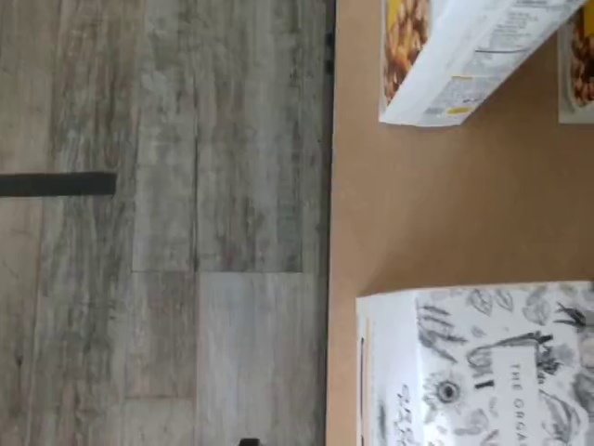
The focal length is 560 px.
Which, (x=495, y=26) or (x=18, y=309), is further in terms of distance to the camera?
(x=18, y=309)

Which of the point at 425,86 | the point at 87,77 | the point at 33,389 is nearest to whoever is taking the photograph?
the point at 425,86

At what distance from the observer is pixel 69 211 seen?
449 mm

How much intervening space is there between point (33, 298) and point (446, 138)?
0.334 m

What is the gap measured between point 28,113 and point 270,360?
28.0cm

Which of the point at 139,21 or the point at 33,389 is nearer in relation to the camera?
the point at 33,389

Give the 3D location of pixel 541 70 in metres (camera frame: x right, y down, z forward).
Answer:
(0.168, -0.116, 0.401)

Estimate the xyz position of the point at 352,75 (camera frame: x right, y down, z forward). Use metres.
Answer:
(0.034, -0.111, 0.398)

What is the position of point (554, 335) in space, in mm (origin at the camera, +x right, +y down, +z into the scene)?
(85, 35, 193)

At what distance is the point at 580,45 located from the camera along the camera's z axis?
367mm

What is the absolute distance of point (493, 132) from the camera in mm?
394

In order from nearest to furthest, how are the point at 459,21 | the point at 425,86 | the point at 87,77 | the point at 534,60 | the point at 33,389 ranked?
the point at 459,21 → the point at 425,86 → the point at 534,60 → the point at 33,389 → the point at 87,77

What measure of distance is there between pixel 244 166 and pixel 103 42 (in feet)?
0.516

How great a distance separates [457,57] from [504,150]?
0.132 metres

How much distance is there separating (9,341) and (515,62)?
1.319 ft

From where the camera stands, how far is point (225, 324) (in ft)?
1.449

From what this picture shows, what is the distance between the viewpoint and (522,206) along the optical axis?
1.275 feet

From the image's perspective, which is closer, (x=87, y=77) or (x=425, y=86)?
(x=425, y=86)

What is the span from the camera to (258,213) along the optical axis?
0.455 meters

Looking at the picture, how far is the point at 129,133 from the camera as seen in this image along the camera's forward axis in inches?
18.06

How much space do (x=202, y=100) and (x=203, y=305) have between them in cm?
16.8

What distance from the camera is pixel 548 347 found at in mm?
192

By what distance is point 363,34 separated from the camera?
402 millimetres
